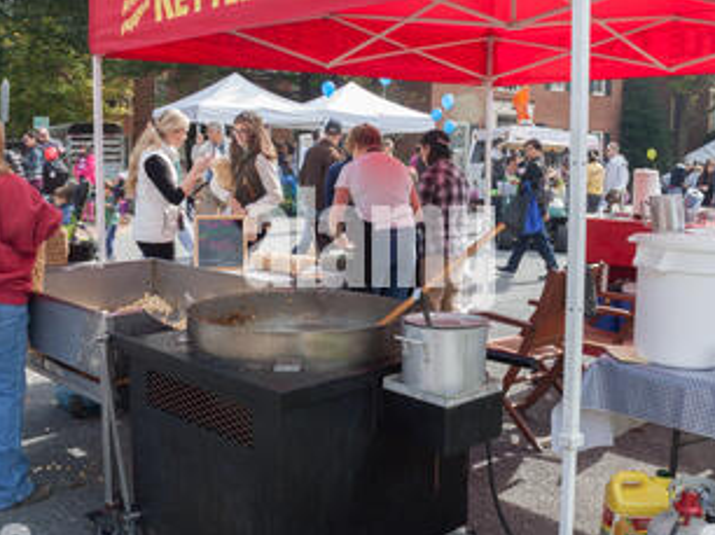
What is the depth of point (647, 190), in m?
5.275
